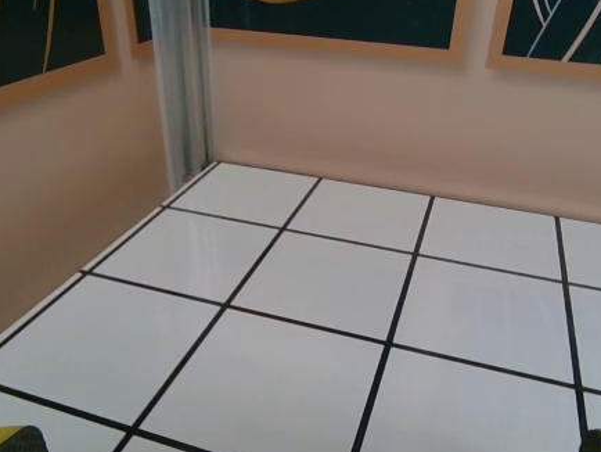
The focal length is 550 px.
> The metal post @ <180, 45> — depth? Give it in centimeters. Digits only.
49.9
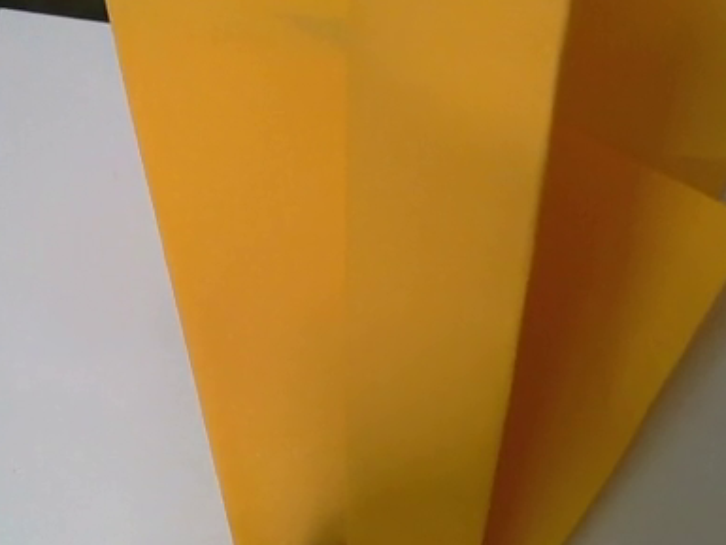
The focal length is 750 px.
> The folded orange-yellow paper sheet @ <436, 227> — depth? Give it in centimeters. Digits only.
7.8
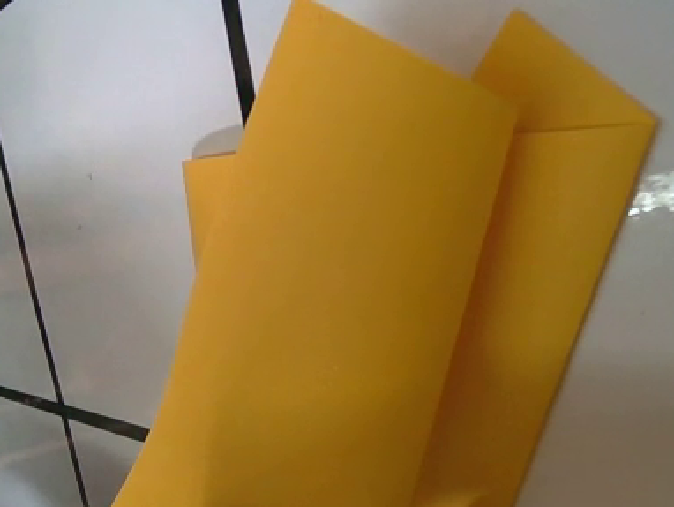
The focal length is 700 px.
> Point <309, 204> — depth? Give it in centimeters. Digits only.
8.0
